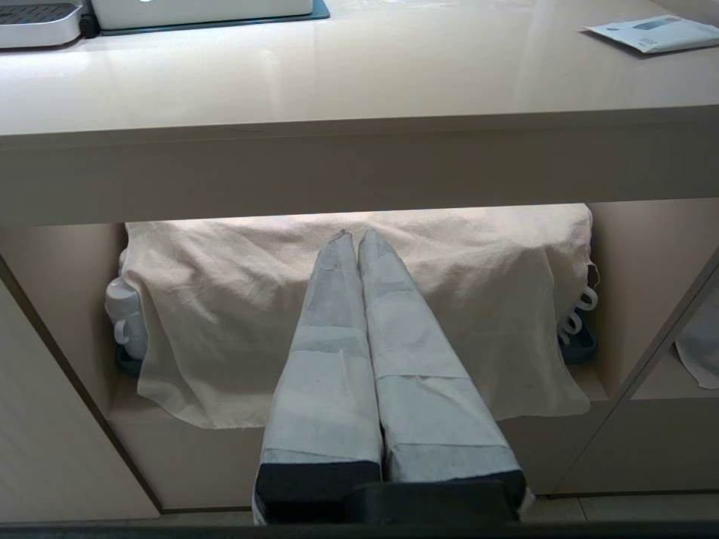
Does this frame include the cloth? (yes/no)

Yes

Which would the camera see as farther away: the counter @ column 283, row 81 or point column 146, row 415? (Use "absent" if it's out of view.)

Point column 146, row 415

